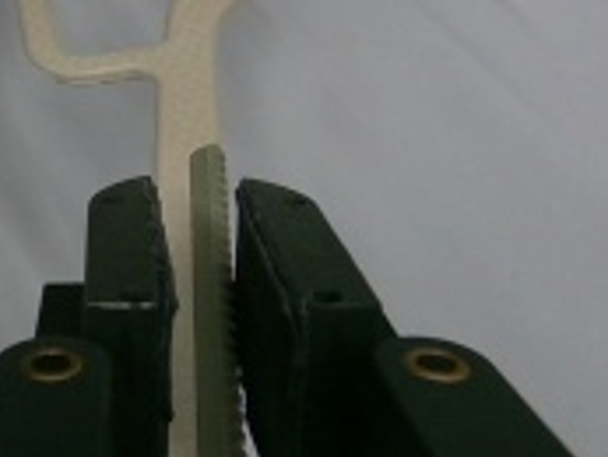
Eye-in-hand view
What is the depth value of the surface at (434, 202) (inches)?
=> 8.2 inches.
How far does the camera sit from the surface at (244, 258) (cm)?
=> 9.4 centimeters.
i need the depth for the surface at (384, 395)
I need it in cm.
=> 7.0 centimeters.
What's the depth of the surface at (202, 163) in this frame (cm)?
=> 12.4 centimeters.
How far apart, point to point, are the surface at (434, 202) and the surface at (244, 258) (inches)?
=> 4.8 inches.
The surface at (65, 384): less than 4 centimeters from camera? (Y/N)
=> N.
